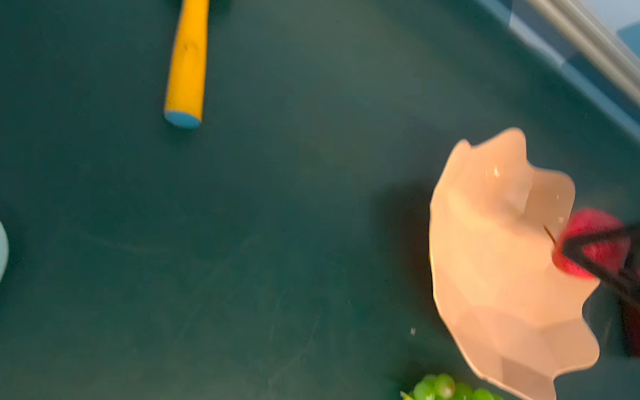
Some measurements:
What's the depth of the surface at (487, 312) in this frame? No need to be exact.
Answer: 15 in
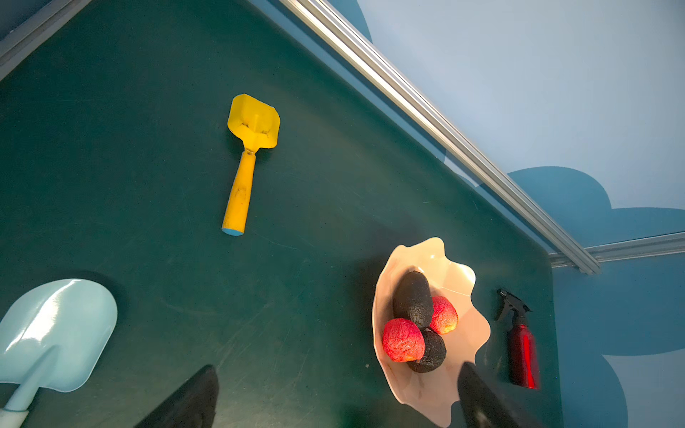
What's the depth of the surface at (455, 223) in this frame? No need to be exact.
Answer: 21 in
